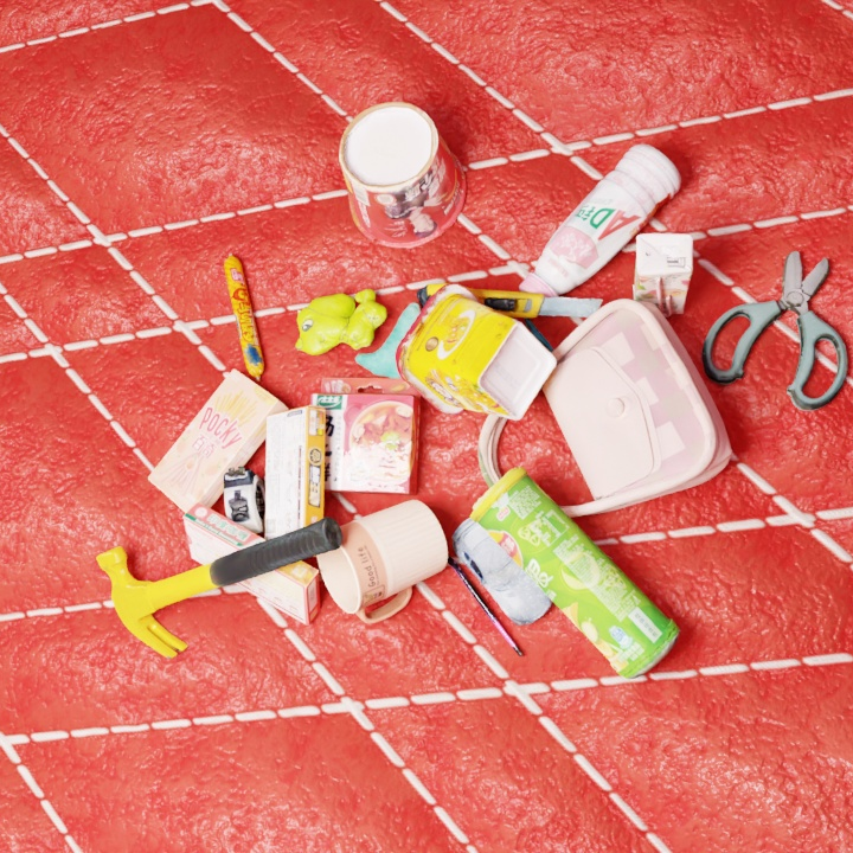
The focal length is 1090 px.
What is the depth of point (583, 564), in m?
0.99
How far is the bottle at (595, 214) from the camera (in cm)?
114.5
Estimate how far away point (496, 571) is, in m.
1.06
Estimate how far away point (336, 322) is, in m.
1.19
